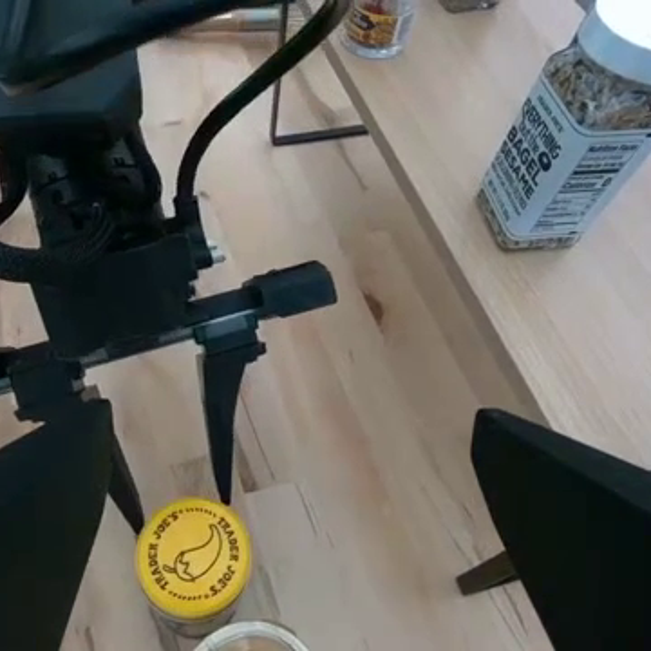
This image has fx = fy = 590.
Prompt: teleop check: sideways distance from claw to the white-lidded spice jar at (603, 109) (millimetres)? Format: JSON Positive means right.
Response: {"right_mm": 127}

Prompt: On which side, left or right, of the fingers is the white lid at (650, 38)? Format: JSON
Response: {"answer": "right"}

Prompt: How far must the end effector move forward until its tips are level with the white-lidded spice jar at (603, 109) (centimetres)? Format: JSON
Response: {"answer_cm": 14.1}

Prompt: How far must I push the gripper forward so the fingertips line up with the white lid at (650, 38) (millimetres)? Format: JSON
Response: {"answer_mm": 130}

